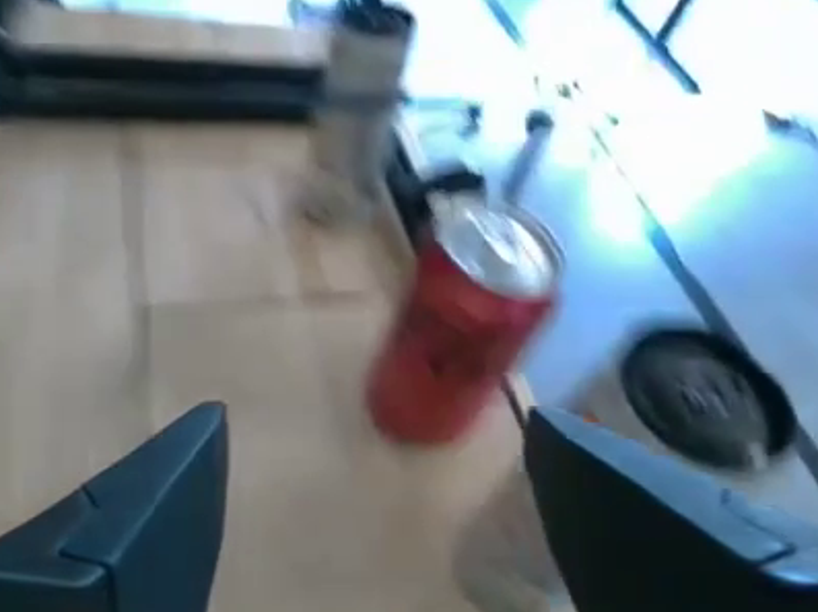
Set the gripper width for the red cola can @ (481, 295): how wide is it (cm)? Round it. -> about 5 cm
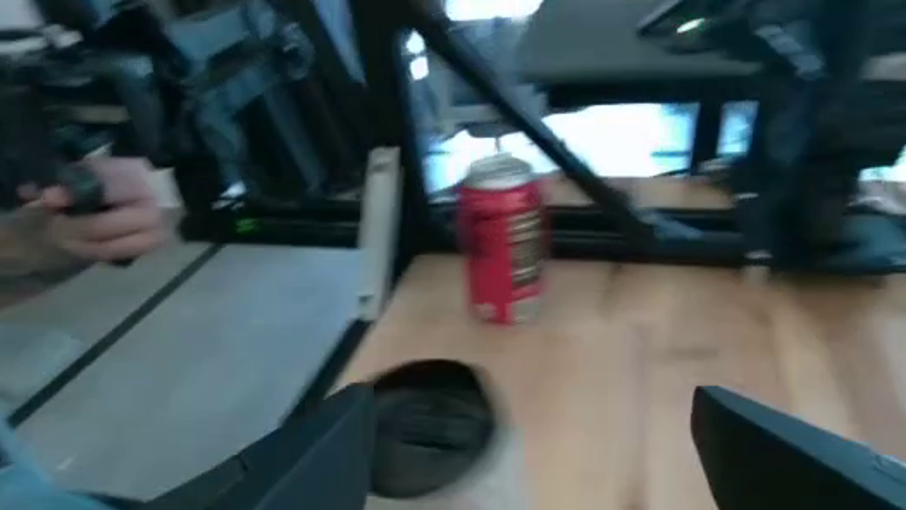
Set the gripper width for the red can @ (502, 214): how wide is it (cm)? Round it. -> about 6 cm
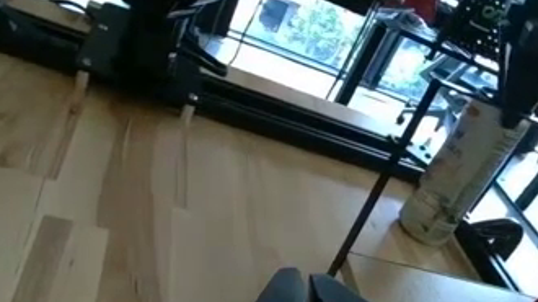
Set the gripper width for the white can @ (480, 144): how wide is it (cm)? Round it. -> about 6 cm
